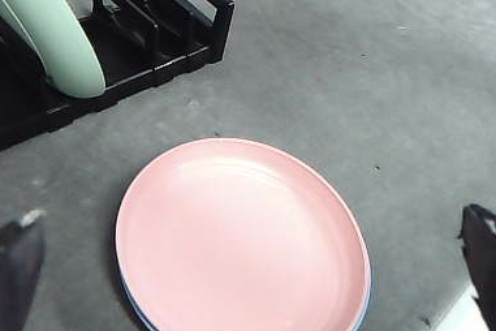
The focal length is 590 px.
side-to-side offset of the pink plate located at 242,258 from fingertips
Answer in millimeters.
left 11

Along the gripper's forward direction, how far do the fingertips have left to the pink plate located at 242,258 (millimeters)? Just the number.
295

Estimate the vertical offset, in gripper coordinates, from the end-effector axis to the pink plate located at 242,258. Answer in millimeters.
down 230

